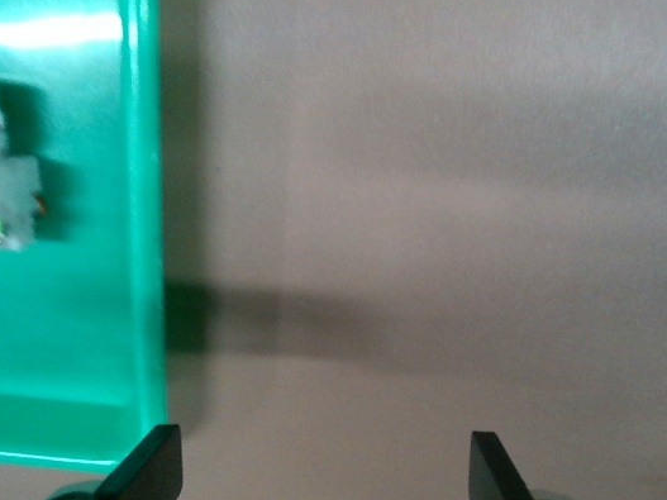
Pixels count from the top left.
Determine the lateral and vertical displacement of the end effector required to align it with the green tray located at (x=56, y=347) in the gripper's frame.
Left by 5.1 in, up by 0.9 in.

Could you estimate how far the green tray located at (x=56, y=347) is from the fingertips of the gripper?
5.8 in.

